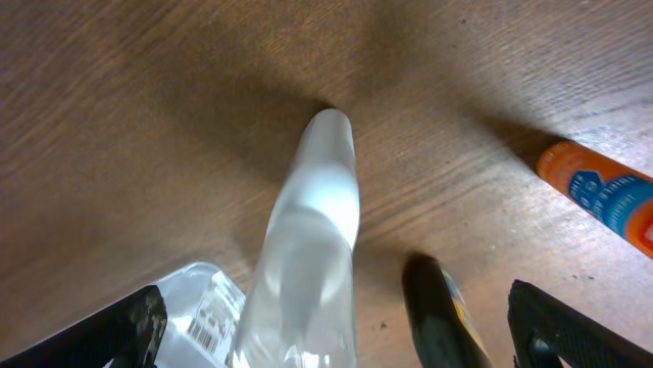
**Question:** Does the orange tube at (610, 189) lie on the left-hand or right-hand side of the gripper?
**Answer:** Right

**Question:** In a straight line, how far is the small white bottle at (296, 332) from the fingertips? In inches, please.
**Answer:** 0.5 inches

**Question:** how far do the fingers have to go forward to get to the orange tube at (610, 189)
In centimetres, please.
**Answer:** 6.3 centimetres

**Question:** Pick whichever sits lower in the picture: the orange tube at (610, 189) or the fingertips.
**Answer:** The fingertips

